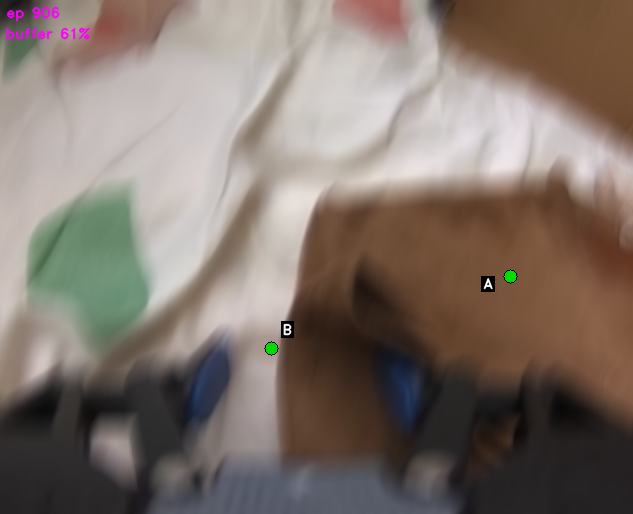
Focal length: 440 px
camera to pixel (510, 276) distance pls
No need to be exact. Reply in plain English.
The estimated depth of pixel (510, 276) from the camera is 9 in.

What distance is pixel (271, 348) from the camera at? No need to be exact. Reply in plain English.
Pixel (271, 348) is at a depth of 7 in.

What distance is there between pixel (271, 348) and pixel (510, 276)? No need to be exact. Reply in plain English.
The vector from pixel (271, 348) to pixel (510, 276) has a length of 6 in.

